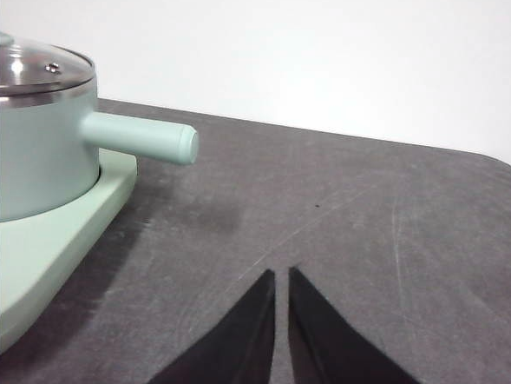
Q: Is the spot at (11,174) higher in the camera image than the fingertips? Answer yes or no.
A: yes
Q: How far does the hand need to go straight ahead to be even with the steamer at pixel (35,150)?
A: roughly 6.0in
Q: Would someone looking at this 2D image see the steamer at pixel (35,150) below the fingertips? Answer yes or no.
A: no
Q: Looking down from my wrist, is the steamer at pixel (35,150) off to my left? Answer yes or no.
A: yes
